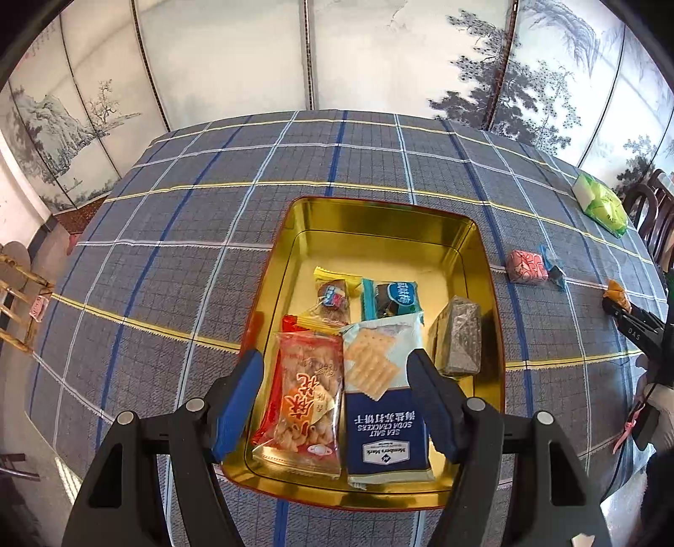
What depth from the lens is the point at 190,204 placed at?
305 mm

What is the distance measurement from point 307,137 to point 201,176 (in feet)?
0.608

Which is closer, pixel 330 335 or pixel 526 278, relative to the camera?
pixel 330 335

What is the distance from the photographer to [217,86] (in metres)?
0.512

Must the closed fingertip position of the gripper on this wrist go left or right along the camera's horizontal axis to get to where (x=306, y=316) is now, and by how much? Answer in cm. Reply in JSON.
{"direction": "left", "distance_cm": 2.2}

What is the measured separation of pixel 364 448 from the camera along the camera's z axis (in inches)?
5.58

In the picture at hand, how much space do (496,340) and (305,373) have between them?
0.137 metres

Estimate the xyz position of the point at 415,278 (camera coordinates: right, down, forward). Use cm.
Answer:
(7.7, -0.7, 24.0)

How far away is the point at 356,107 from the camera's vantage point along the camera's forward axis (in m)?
0.578

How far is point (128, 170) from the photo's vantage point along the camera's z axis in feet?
2.604

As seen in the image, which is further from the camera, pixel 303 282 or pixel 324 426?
pixel 303 282

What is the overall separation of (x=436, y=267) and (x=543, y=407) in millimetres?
182

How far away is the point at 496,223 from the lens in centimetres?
27.6

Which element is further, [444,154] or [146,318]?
[444,154]

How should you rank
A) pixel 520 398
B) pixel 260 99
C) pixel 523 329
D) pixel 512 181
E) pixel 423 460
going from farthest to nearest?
1. pixel 260 99
2. pixel 512 181
3. pixel 523 329
4. pixel 520 398
5. pixel 423 460

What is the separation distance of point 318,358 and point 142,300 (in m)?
0.213

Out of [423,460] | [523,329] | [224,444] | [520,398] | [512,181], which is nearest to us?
[224,444]

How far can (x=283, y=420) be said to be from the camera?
0.463ft

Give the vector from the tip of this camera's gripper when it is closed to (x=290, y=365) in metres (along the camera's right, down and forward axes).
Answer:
(-0.029, 0.017, 0.032)

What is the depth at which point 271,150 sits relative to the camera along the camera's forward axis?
14.43 inches

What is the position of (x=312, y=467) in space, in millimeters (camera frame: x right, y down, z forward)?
(-15, 117, 137)

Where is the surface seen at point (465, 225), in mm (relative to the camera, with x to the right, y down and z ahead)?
(123, -57, 219)

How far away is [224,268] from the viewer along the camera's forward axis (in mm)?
248

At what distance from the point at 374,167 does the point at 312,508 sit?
15.34 inches

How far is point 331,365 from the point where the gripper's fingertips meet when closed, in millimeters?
42

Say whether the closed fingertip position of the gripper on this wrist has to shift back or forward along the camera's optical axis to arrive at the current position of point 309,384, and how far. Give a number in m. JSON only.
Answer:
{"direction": "forward", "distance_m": 0.026}

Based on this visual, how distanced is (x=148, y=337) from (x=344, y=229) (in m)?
0.230
